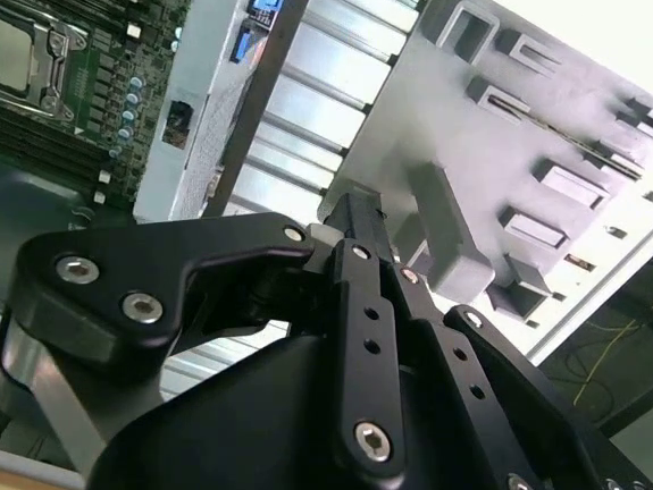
front-most of the surface at [39, 254], the surface at [240, 222]: the surface at [39, 254]
front-most of the surface at [625, 472], the surface at [554, 226]: the surface at [625, 472]
front-most of the surface at [507, 204], the surface at [253, 397]: the surface at [253, 397]
distance camera to the surface at [27, 77]: 31.7 cm
the surface at [625, 472] to the surface at [253, 397] straight line: 7.5 cm
